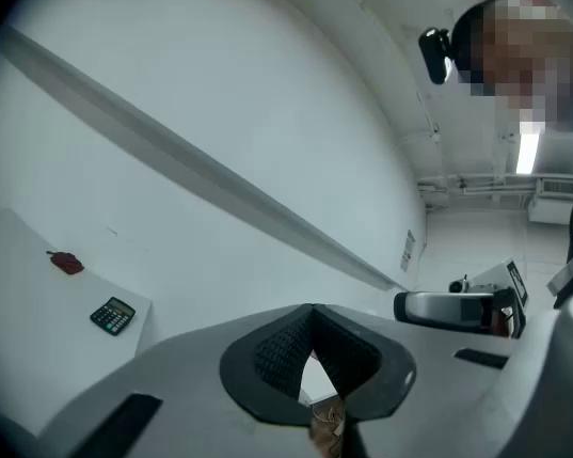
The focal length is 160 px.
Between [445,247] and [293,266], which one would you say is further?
[445,247]

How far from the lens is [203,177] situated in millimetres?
725

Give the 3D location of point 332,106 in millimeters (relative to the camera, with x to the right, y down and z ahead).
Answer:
(294, -850, 918)

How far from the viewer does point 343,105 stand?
0.972 meters

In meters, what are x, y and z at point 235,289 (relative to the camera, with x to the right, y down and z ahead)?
(-0.283, 0.329, 0.839)

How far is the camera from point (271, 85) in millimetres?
695

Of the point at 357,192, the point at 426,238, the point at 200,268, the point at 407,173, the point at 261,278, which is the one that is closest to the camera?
the point at 200,268

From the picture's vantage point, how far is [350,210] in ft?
3.415

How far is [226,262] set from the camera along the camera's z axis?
812mm

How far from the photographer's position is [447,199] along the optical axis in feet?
5.531

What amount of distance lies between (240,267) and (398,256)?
1635mm

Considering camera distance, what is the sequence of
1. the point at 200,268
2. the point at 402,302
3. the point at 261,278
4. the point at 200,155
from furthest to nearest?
the point at 261,278, the point at 200,268, the point at 200,155, the point at 402,302

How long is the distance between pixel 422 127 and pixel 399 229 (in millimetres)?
1128

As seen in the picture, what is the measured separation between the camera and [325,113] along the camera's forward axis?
0.891 meters

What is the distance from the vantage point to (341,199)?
0.990 m

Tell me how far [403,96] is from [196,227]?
1.945 m

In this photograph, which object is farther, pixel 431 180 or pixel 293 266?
pixel 431 180

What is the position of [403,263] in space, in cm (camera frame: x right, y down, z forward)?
(141.2, 42.3, 162.7)

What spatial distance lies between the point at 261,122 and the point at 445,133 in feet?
5.955

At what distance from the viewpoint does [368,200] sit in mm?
1154

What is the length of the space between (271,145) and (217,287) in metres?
0.761

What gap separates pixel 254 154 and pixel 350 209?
0.712m

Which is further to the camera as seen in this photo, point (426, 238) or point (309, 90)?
point (426, 238)
